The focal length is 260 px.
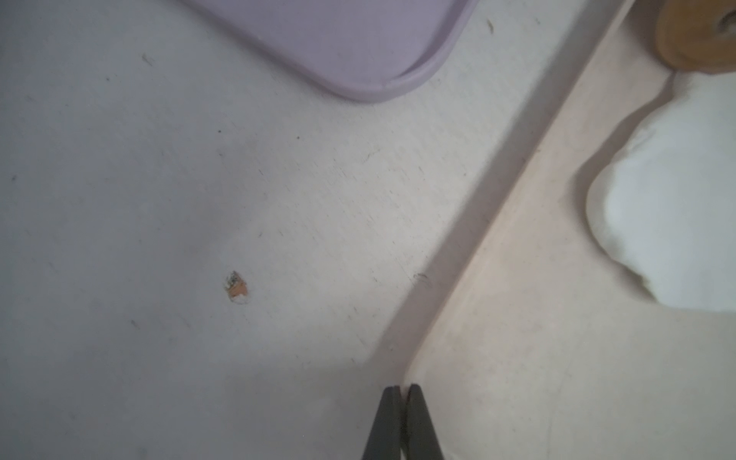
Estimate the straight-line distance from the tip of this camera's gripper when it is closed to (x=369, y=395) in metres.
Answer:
0.025

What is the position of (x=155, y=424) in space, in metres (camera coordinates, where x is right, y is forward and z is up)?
(-0.097, 0.113, -0.078)

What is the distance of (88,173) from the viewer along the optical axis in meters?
0.111

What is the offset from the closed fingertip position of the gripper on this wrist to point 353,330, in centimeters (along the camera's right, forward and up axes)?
(-1.0, 1.5, 1.2)

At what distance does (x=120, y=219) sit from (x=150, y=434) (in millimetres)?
89

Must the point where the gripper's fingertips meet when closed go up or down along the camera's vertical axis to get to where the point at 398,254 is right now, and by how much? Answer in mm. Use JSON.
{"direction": "up", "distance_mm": 43}

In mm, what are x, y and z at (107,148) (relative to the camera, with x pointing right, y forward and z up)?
(-116, 111, 35)

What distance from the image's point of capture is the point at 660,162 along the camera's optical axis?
0.098m

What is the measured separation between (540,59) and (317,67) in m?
0.090

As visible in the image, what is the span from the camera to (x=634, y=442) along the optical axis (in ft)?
0.348

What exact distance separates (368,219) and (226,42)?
0.093 meters

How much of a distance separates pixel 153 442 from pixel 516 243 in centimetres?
17.5

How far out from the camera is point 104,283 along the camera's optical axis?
0.367 ft

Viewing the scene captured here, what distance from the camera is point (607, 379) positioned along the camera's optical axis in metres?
0.105

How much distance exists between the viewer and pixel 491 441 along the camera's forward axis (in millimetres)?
107

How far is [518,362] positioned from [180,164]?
16.2 cm

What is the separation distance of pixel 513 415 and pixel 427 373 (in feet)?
0.127

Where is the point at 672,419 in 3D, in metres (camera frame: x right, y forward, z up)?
(0.124, 0.107, -0.072)

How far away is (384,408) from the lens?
76 millimetres

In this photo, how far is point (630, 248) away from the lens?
0.098m

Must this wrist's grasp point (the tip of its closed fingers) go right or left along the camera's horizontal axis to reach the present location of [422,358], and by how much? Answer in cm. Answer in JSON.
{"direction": "right", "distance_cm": 1.9}

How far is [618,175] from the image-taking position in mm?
98
